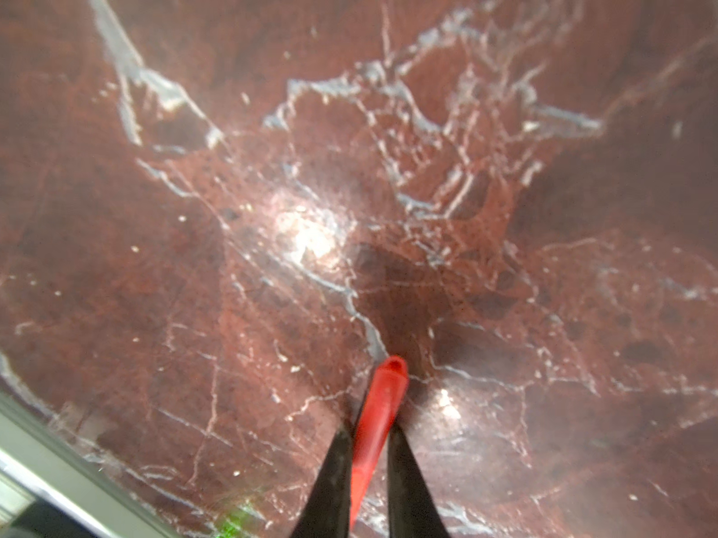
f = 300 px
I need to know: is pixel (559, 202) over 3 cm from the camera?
Yes.

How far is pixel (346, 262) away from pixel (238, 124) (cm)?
3.7 cm.

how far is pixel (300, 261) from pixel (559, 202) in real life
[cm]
5.9 cm.

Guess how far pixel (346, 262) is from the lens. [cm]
7.5 cm.

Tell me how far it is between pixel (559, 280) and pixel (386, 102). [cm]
5.3 cm.

